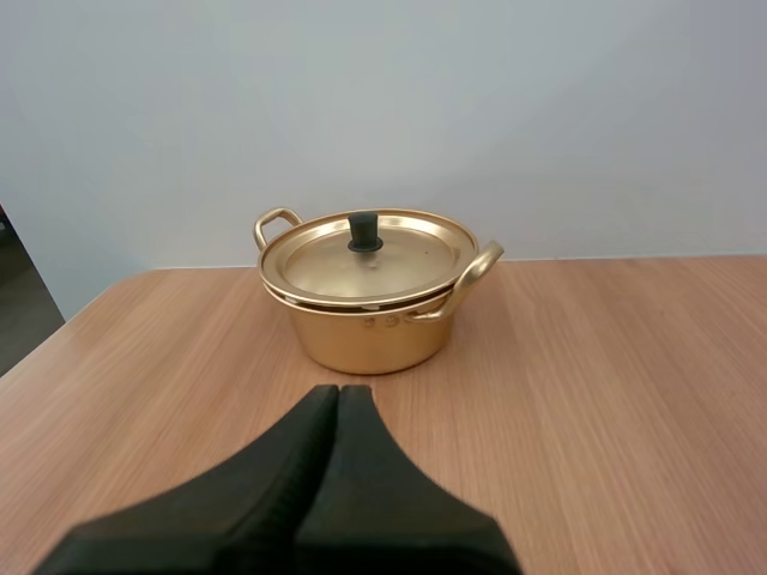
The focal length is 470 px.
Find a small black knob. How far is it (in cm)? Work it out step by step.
Position in the image: (363, 222)
Endpoints: (364, 212), (364, 252)
Size in the image = 252 - 212 = 40 px
Physical size ≈ 3.0 cm
Distance from the camera = focal length * physical size / size in the image = 470 * 3.0 / 40 = 35.2 cm
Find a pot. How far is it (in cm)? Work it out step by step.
Position in the image: (372, 284)
Endpoints: (268, 289), (469, 292)
Size in the image = sqrt((469 - 268)^2 + (292 - 289)^2) = 201 px
Physical size ≈ 13.7 cm
Distance from the camera = focal length * physical size / size in the image = 470 * 13.7 / 201 = 32.0 cm
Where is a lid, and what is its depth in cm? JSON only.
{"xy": [381, 256], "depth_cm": 34.5}
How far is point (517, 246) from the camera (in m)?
0.487
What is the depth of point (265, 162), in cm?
46.0
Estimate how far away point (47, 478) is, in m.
0.287
